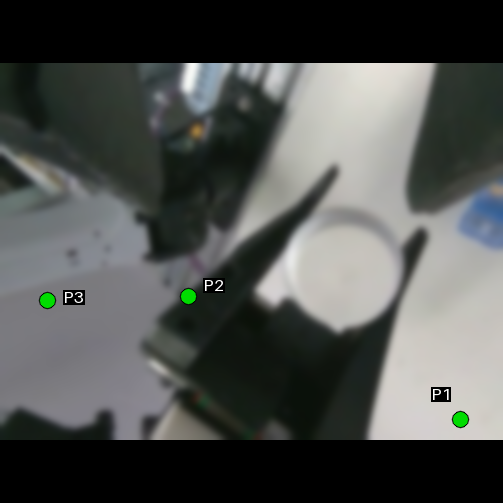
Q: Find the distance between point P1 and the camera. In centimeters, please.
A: approximately 52.1cm
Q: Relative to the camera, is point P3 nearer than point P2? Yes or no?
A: no
